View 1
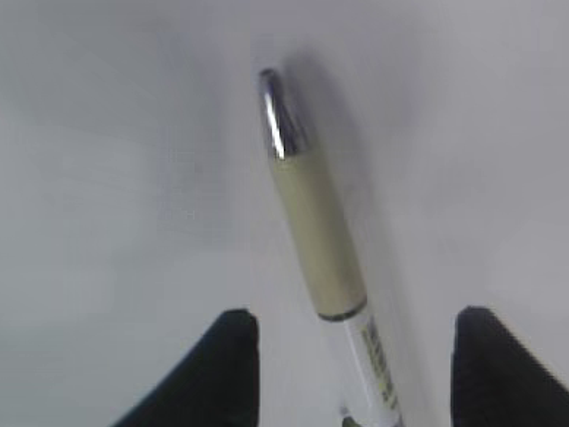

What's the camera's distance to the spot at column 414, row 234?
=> ~158 millimeters
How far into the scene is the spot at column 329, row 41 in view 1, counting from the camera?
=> ~137 millimeters
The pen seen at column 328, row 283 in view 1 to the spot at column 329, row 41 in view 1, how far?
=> ~50 millimeters
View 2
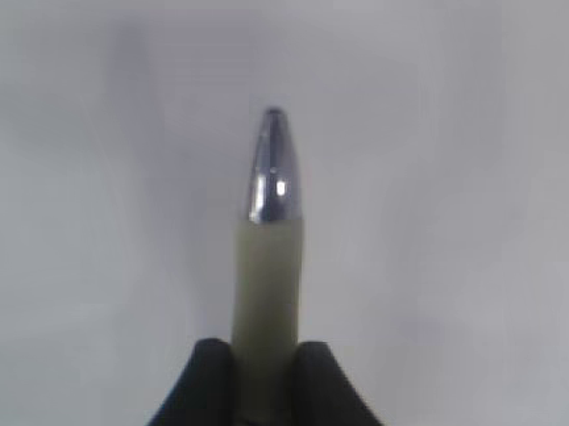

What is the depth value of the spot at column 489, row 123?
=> ~140 millimeters
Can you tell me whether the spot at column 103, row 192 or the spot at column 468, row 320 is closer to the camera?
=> The spot at column 103, row 192
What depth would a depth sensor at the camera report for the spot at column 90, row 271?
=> ~147 millimeters
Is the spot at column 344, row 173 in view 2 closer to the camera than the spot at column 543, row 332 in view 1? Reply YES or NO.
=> YES
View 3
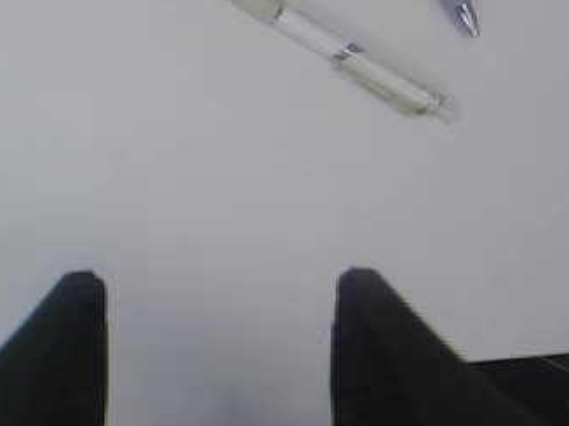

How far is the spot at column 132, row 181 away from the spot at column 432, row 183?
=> ~135 millimeters
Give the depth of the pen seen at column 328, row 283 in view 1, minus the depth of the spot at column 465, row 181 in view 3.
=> -247 millimeters
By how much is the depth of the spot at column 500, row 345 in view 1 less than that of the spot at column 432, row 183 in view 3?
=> 294 millimeters
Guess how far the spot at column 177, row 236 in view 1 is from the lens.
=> ~156 millimeters
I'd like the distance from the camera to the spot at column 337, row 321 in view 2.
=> ~160 millimeters
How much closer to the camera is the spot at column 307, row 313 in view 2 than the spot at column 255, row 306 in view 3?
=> 223 millimeters
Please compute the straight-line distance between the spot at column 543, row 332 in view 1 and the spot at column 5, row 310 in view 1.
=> ~122 millimeters
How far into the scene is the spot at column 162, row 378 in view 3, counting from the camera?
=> ~373 millimeters
